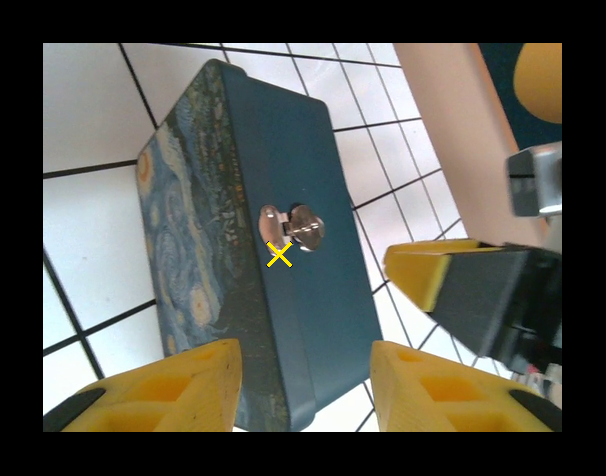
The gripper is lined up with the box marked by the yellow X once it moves 1.1 cm to the left and 0.5 cm up.
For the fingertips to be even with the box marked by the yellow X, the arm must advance 5.3 cm.
